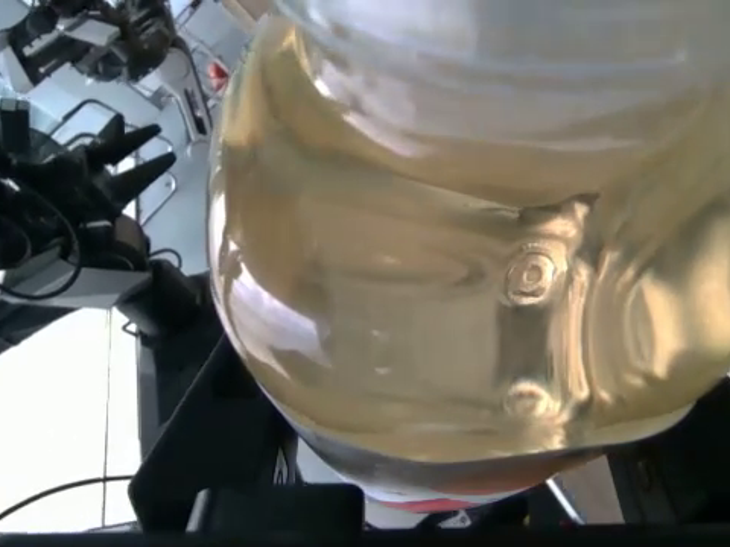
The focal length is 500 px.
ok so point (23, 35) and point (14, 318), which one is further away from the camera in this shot point (23, 35)
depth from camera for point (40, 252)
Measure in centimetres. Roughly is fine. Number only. 51
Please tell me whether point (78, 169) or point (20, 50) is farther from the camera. point (20, 50)
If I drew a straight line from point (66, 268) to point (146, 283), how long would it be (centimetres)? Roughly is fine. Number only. 8
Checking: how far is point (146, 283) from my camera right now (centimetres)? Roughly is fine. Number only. 57
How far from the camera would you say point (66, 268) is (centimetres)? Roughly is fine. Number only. 51
